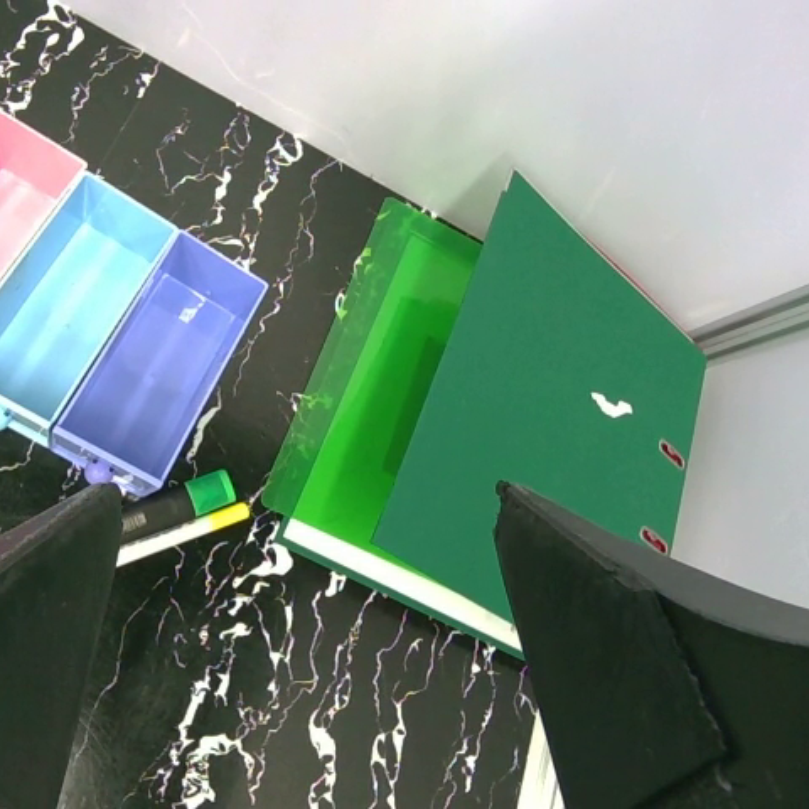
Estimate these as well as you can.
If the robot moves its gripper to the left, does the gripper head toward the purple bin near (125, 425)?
Yes.
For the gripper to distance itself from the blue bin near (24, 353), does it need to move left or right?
Right.
